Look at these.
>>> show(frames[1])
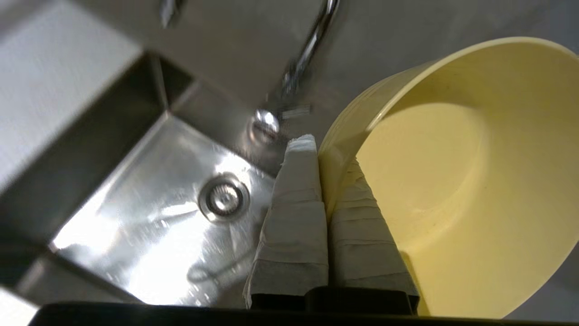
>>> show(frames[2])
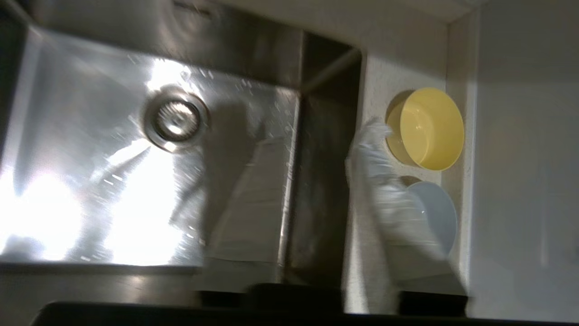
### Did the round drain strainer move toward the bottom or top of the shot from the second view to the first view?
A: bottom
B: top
A: bottom

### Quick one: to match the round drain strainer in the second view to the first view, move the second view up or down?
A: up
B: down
B: down

